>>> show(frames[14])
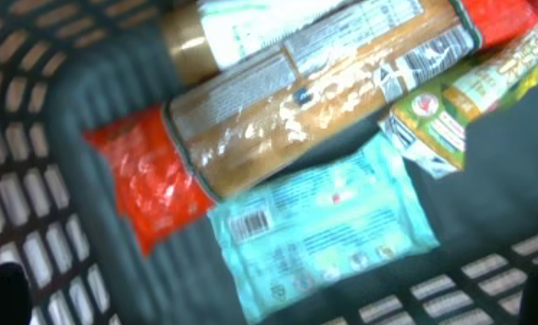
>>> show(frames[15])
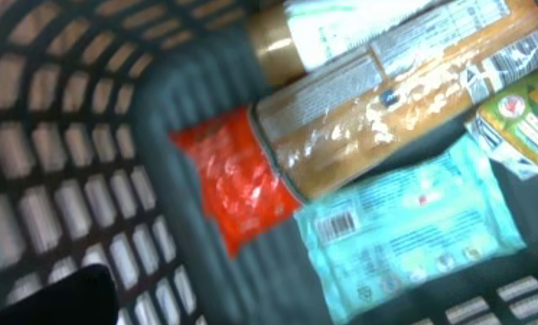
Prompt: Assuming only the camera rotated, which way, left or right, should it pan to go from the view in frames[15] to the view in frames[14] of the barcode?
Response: Right

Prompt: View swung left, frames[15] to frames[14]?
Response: No

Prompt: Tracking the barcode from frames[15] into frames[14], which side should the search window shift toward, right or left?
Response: Left

